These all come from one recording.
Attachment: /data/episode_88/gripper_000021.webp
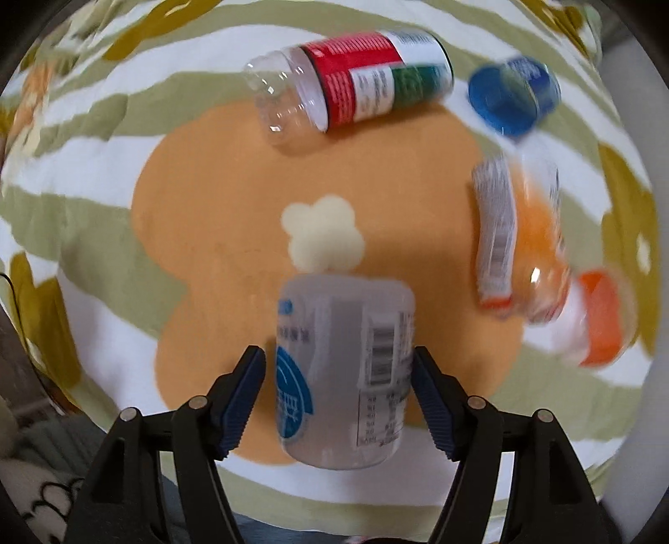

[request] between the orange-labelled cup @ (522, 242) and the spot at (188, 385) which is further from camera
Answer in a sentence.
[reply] The spot at (188, 385) is the more distant one.
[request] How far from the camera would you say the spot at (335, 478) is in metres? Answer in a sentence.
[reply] It's 0.126m away.
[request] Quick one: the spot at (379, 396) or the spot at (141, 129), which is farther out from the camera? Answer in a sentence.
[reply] The farther one is the spot at (141, 129).
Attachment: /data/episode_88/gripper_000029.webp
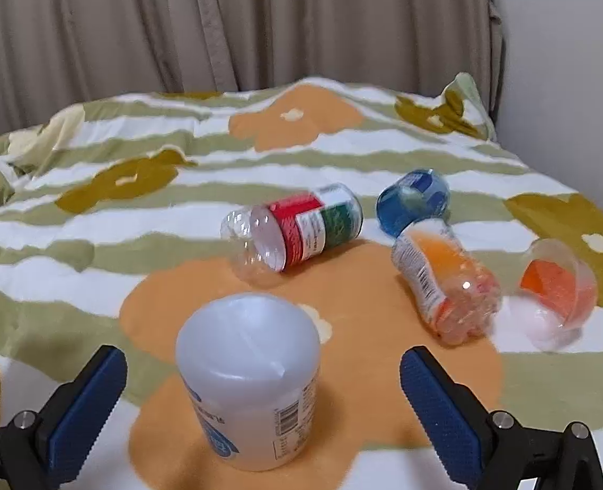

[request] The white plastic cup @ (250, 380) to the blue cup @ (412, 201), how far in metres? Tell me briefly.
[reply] Estimated: 0.258m.
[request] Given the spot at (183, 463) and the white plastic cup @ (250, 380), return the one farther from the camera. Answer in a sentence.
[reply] That would be the spot at (183, 463).
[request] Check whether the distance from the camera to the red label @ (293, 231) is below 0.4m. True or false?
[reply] True.
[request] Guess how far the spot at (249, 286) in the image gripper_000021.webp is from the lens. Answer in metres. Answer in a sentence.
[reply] I'd estimate 0.131m.
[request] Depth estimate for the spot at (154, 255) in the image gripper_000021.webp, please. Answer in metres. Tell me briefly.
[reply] 0.130m.
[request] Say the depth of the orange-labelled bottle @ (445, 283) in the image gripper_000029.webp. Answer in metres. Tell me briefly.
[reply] About 0.194m.
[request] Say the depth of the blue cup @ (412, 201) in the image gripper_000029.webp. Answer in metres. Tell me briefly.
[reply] About 0.309m from the camera.
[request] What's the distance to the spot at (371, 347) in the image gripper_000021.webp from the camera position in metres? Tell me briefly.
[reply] 0.078m or so.
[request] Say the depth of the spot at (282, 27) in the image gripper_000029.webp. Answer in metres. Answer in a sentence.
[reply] Its depth is about 0.855m.
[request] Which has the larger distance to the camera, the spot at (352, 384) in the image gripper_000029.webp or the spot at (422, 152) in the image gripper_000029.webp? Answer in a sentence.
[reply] The spot at (422, 152) in the image gripper_000029.webp is the farther one.
